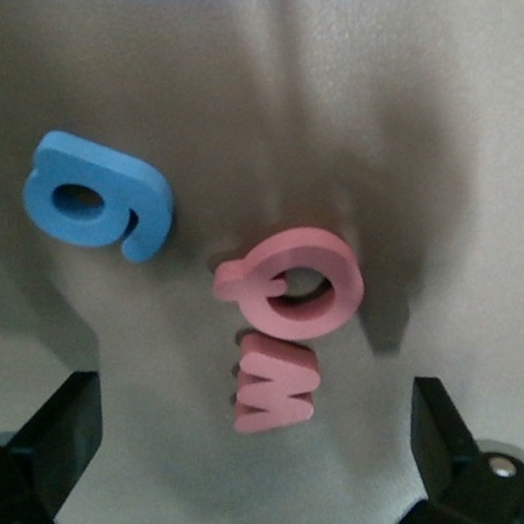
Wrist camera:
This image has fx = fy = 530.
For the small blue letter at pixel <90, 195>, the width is 3.2cm.
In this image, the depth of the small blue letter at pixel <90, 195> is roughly 12.3cm.
